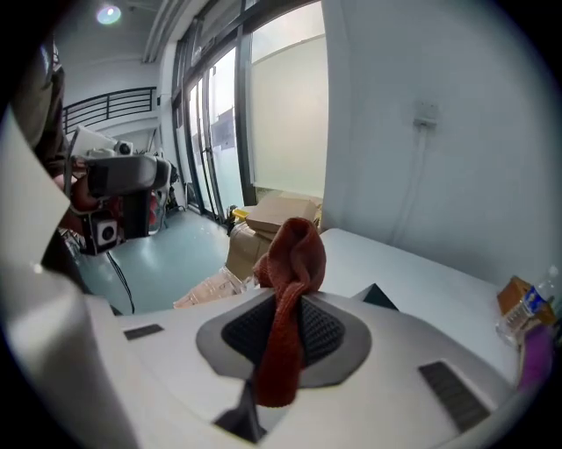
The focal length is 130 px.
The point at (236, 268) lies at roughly 65.0 centimeters from the camera.
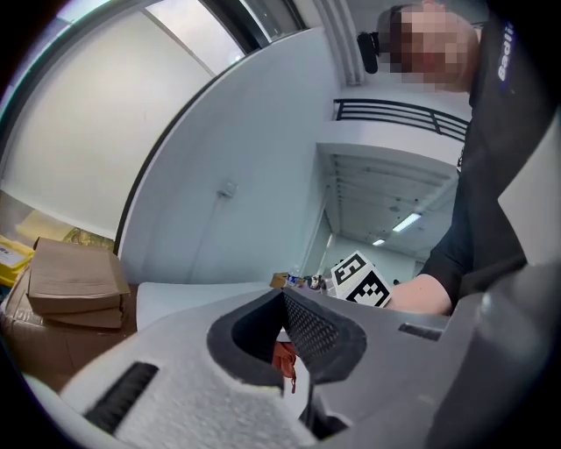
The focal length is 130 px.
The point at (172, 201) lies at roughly 43.6 centimeters from the camera.
